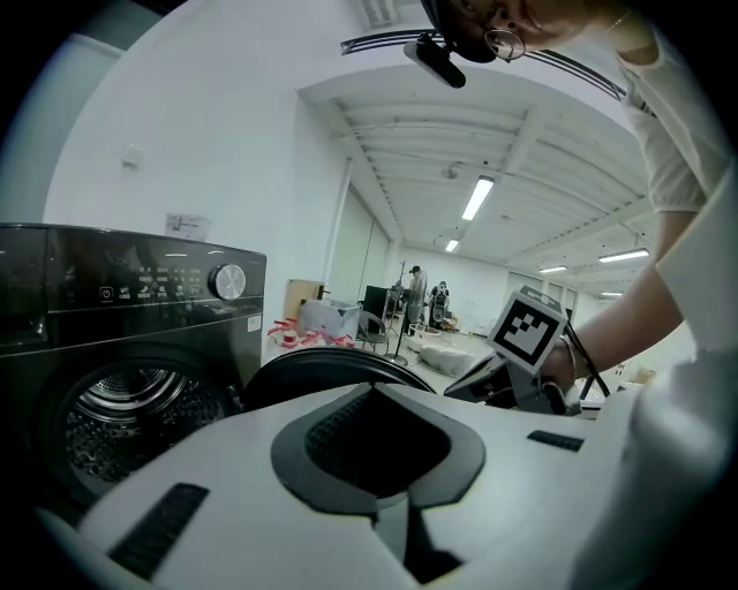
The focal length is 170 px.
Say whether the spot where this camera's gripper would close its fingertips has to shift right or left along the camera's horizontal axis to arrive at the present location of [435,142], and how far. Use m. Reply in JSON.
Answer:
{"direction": "right", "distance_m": 0.779}

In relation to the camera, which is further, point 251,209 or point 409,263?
point 409,263

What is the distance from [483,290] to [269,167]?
5894mm

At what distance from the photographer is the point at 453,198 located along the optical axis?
2686 mm

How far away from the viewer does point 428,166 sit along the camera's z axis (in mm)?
2058

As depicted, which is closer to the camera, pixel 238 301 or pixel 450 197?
pixel 238 301

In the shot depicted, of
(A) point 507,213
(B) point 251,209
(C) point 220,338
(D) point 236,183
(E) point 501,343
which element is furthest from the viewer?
(A) point 507,213

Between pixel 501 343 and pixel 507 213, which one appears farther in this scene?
pixel 507 213

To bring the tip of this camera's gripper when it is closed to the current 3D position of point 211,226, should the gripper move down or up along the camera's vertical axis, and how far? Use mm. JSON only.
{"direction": "up", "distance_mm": 487}

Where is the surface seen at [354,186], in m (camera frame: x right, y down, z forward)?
(-0.222, -1.779, 2.506)

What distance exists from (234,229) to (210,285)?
1059 mm

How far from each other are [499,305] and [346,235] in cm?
503.7

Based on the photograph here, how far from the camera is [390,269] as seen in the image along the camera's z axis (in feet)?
17.767

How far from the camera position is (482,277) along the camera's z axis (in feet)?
16.156

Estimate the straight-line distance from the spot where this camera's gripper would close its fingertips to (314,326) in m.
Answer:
1.696

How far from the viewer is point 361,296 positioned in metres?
4.019

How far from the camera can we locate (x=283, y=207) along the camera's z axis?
1.298 meters

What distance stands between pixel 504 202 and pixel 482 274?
10.303 feet

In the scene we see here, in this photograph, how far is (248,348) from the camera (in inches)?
13.51

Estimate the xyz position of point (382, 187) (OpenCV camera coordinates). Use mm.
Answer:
(258, -2058, 2936)

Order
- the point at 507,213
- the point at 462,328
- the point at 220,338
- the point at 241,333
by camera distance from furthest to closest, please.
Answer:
1. the point at 462,328
2. the point at 507,213
3. the point at 241,333
4. the point at 220,338

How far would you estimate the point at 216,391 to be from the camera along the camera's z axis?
0.268m

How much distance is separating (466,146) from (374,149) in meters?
1.177

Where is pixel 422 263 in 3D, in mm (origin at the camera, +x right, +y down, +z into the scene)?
(1745, -1084, 5412)

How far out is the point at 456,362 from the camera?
2180mm

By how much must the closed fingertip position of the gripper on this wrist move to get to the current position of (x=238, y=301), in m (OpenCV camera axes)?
(-0.268, -0.044, 0.190)

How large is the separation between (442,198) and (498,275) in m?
3.597
